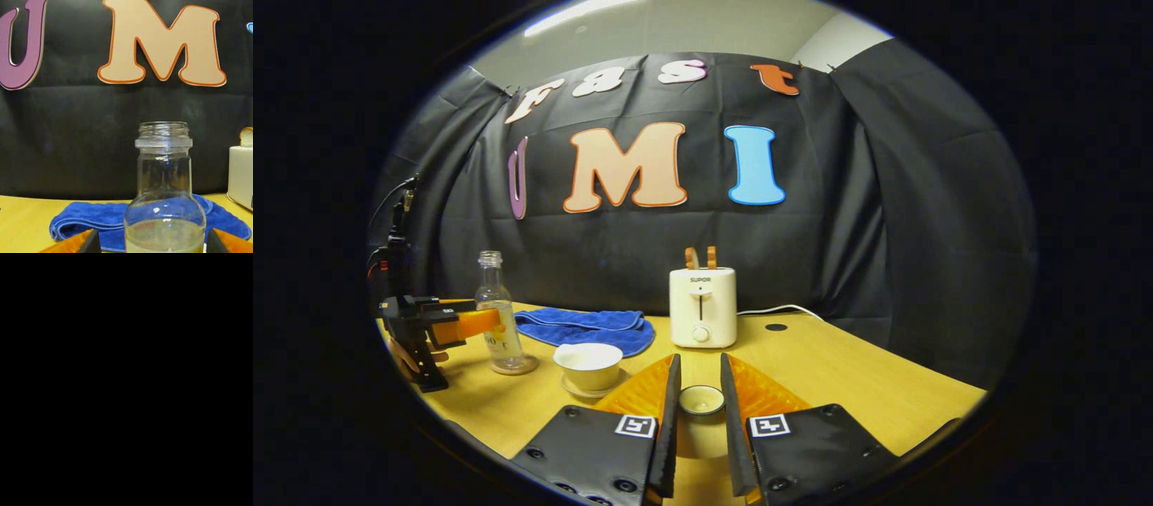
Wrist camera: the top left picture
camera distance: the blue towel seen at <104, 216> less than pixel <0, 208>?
Yes.
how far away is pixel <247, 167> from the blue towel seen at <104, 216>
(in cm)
About 32.4 centimeters.
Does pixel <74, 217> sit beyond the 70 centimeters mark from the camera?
No.
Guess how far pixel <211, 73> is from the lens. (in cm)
About 50.6 centimeters.
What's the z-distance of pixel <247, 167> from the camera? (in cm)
About 38.6 centimeters.
